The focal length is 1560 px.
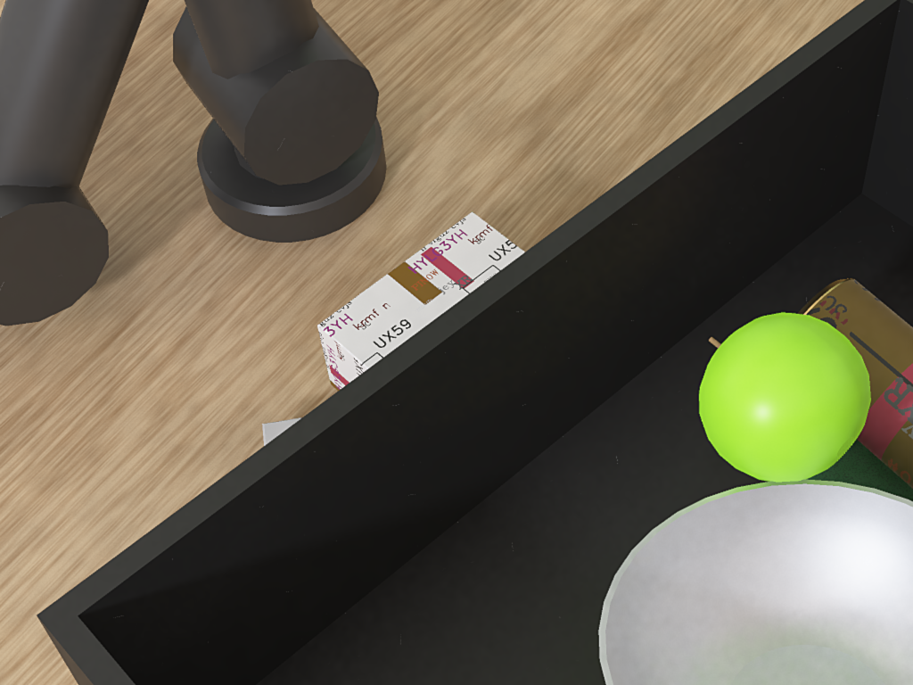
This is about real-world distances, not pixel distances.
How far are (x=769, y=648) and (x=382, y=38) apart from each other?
0.598m

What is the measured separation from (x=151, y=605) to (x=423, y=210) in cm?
40.8

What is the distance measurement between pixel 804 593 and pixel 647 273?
21.6 cm

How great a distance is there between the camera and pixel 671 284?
91.9 centimetres

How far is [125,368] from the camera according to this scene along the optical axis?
0.996 metres

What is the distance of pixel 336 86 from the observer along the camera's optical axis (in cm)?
97.3

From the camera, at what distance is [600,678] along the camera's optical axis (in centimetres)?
84.2

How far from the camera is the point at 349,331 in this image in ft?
3.021

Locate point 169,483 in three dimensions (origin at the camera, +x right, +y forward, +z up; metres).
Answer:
(-0.172, 0.940, -0.085)

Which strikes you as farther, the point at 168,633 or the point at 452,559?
the point at 452,559

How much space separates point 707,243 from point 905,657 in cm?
28.7

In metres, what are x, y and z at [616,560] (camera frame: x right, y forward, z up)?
(0.090, 0.884, -0.123)

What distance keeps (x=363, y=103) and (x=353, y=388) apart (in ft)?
0.956

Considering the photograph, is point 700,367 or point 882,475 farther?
point 700,367

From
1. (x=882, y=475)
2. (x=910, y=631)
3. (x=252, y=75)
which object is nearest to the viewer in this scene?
(x=910, y=631)

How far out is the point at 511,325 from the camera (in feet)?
2.674

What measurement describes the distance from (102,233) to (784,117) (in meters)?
0.412

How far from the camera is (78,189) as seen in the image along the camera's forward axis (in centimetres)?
95.5

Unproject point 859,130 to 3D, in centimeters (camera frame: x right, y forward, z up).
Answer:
(25.2, 97.7, 13.2)

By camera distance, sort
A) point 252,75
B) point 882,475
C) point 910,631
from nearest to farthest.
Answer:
point 910,631
point 882,475
point 252,75

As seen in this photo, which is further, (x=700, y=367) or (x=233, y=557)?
(x=700, y=367)

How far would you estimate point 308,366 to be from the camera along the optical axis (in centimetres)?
98.7

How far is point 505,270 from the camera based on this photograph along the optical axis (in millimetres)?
802
